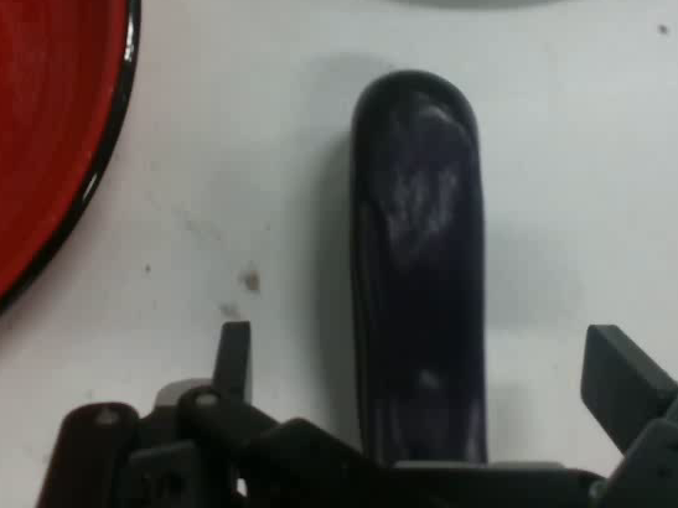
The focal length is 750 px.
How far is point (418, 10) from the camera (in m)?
0.252
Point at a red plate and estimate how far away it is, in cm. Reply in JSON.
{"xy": [15, 11], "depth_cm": 25.2}
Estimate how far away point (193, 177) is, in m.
0.248
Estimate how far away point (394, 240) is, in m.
0.202
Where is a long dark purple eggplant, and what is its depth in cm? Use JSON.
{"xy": [418, 247], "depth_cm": 20.1}
